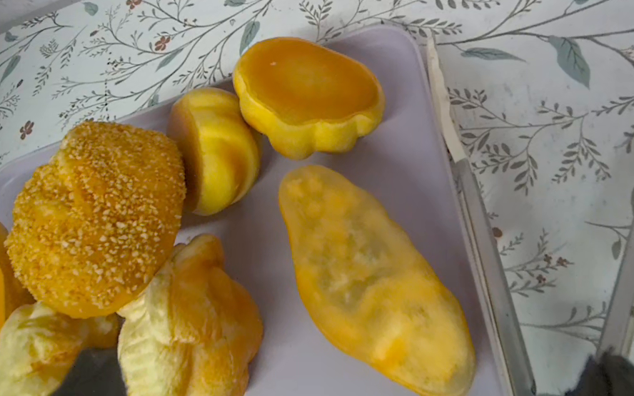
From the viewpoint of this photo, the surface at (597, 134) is 250 millimeters away.
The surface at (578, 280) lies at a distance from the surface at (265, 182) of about 193 millimeters.
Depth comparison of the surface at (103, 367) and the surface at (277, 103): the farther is the surface at (277, 103).
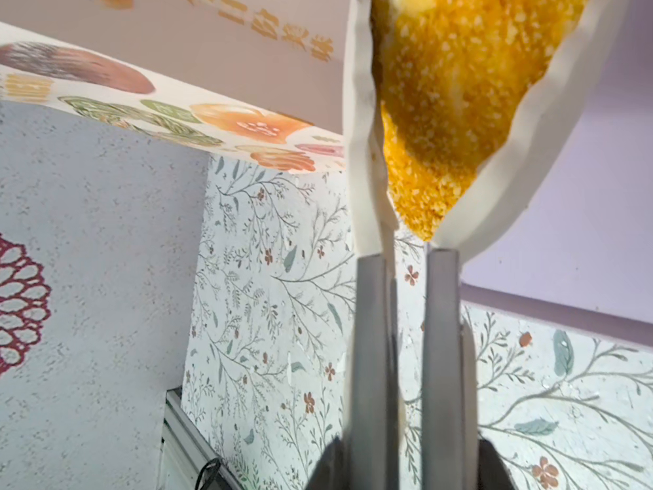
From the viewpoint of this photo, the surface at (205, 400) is 657 millimeters away.
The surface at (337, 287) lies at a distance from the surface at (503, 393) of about 187 millimeters.
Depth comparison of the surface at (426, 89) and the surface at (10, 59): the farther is the surface at (10, 59).
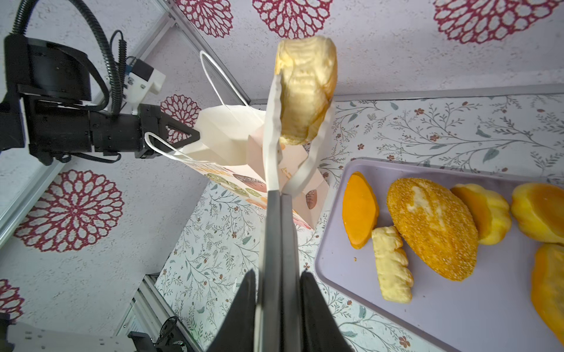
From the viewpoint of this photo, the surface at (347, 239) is 414 millimeters away.
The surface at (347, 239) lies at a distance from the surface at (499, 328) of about 225 millimeters.
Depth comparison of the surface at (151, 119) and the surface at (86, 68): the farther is the surface at (151, 119).
